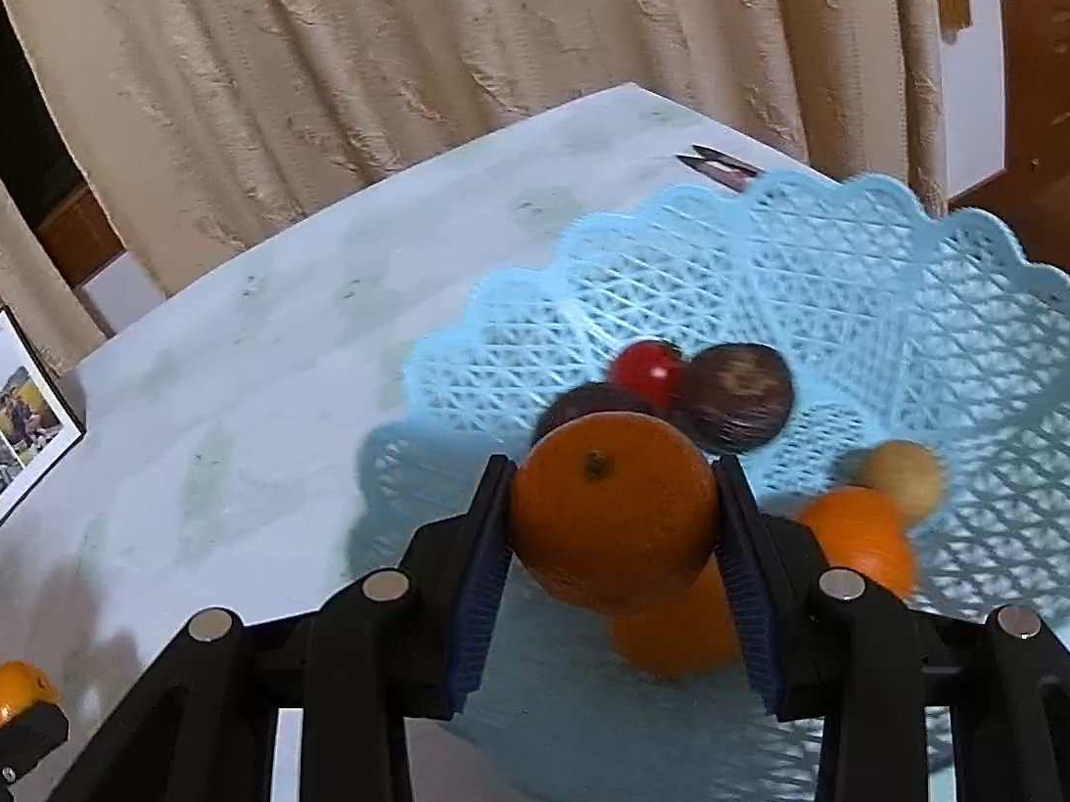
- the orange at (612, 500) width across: 0.037 m.
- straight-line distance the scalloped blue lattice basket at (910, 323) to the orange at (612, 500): 0.140 m.
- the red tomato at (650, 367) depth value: 0.206 m.
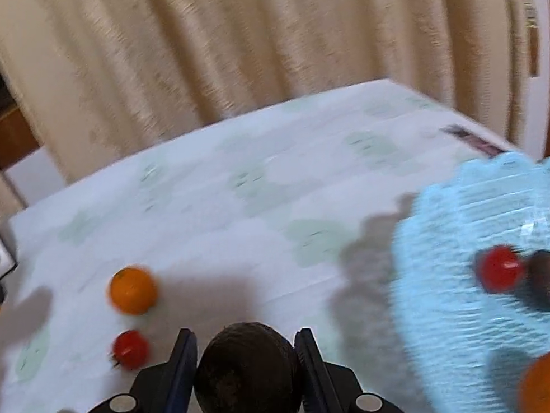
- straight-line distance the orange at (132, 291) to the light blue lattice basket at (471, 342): 0.226 m.
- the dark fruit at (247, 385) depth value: 0.097 m.
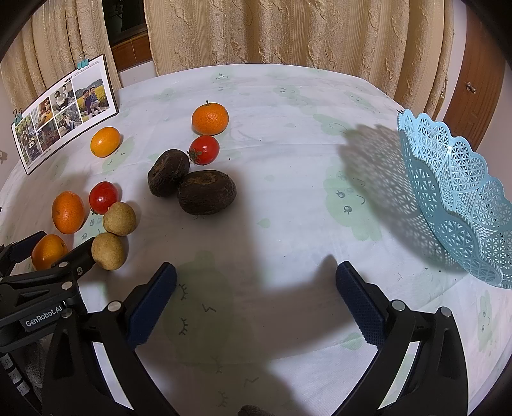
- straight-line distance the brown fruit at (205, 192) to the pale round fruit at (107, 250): 0.078 m.
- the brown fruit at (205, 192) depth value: 0.123 m.
